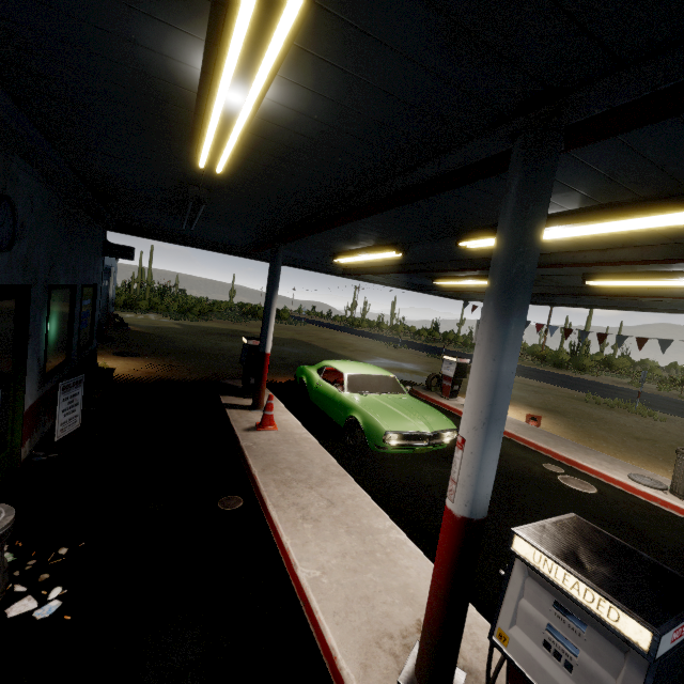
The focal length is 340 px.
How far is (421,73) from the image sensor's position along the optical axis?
2051mm

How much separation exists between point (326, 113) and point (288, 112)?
32 cm

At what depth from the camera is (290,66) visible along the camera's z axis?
2166mm

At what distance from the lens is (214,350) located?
16859mm

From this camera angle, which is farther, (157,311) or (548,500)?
(157,311)

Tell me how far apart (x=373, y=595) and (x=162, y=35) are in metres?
4.64

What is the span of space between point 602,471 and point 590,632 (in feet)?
24.5

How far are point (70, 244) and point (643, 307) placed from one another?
45.0 ft

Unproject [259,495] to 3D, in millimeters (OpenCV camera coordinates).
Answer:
(-1165, 2156, 4809)

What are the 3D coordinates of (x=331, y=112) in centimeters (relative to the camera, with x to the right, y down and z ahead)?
(-8, -175, 261)

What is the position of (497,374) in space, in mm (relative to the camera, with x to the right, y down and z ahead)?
(1004, 210, 2207)

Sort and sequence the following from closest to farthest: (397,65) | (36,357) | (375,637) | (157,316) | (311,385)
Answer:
1. (397,65)
2. (375,637)
3. (36,357)
4. (311,385)
5. (157,316)

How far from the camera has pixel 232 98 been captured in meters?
2.41

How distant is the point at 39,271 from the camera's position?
189 inches

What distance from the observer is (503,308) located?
7.14ft

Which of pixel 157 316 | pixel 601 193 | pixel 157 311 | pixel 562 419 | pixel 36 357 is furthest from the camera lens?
pixel 157 311

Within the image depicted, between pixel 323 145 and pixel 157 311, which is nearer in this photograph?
pixel 323 145

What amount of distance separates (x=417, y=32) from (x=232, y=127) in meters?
1.69

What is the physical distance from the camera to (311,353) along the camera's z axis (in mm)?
20578

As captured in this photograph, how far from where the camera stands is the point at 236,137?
9.17ft

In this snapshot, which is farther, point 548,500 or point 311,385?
point 311,385

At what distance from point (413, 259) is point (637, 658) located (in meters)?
7.76

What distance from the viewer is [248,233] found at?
27.3 ft
